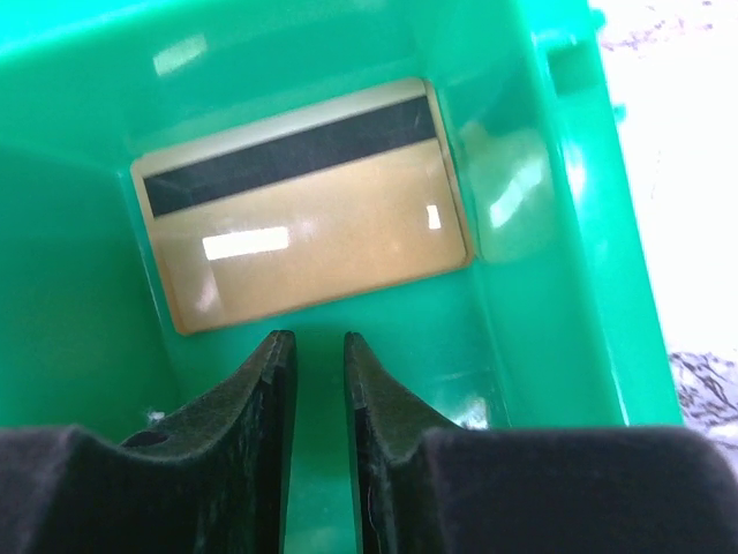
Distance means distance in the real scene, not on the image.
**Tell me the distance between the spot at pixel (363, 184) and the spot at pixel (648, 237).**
I'd say 3.3in.

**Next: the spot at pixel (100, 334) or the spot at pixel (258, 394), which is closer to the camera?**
The spot at pixel (258, 394), it seems.

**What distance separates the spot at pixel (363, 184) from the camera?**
Close to 5.9in.

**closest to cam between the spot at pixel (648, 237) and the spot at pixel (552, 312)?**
It looks like the spot at pixel (552, 312) is nearer.

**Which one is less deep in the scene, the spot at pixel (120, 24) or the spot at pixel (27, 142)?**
The spot at pixel (120, 24) is closest.

